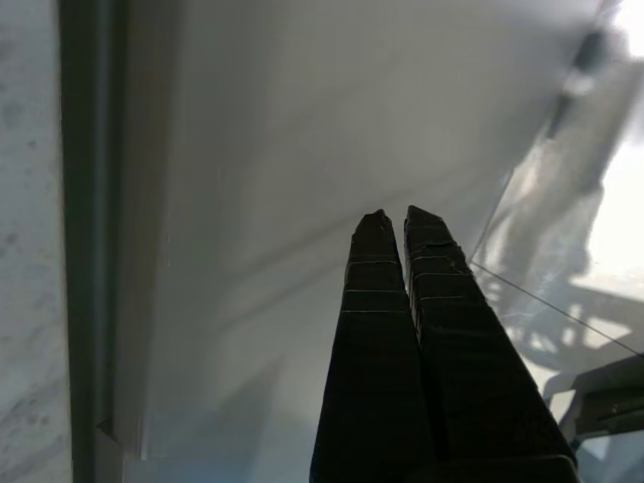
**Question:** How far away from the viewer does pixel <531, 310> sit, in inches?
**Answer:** 34.4 inches

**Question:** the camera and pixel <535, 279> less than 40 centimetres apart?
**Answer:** no

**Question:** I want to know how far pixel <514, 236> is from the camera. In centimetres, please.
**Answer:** 85.1 centimetres

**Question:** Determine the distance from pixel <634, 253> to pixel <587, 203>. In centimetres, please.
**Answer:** 10.7 centimetres

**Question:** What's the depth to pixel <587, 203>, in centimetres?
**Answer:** 76.6 centimetres

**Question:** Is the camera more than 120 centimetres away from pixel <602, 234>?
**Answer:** no

